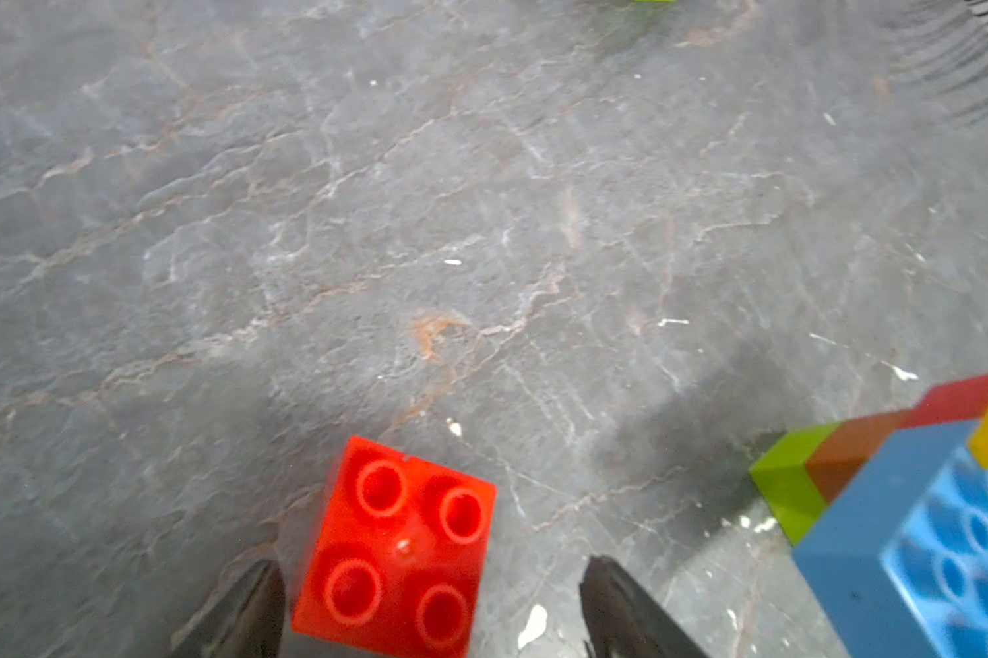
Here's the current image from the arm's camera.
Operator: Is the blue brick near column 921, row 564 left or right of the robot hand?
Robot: right
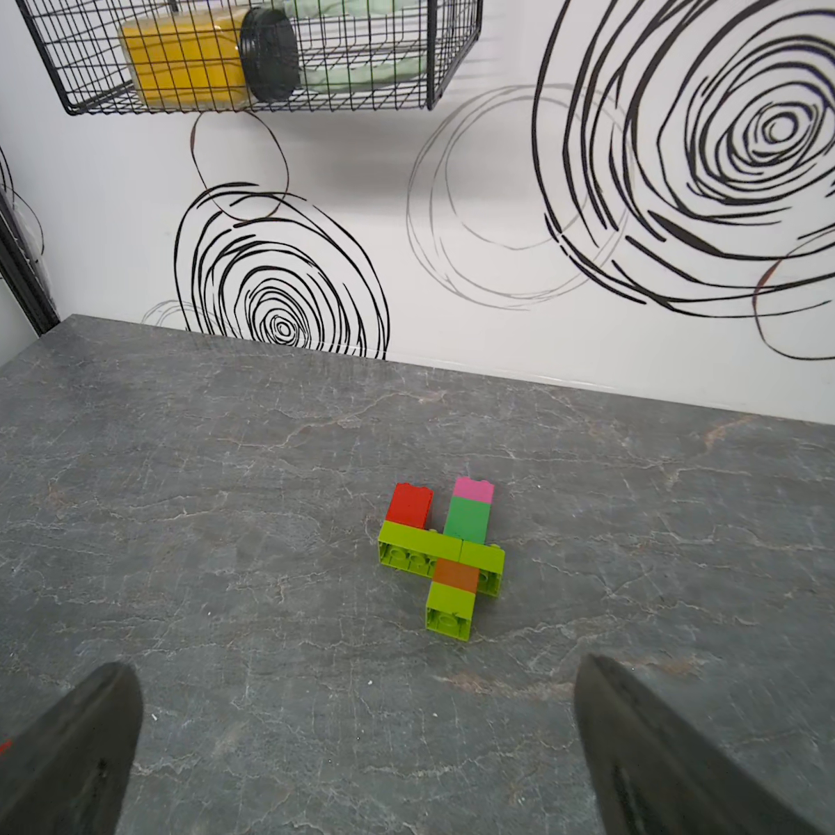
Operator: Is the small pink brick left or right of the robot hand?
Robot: right
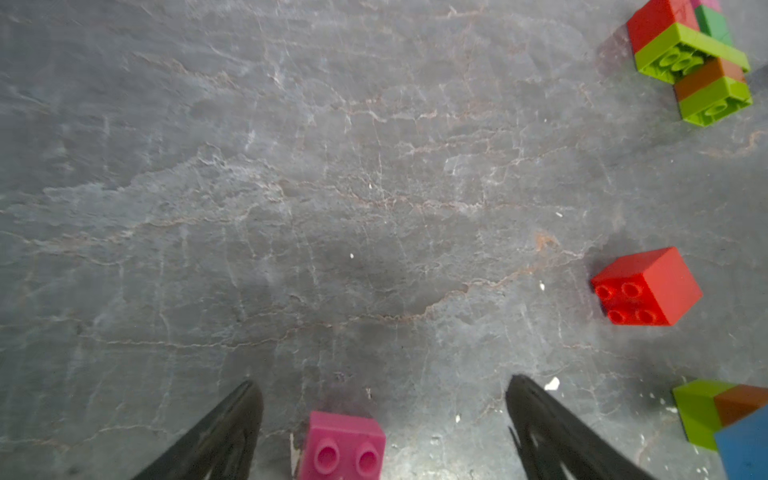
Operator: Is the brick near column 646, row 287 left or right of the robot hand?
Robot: right
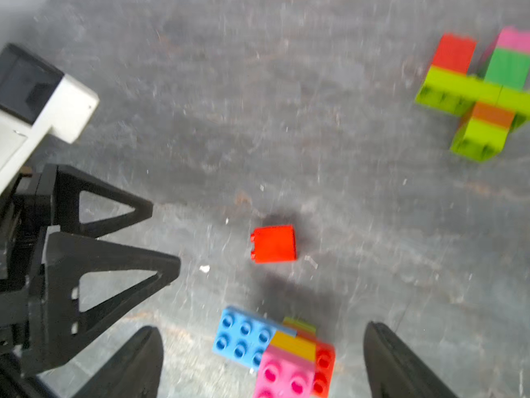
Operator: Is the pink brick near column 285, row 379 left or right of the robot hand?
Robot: right
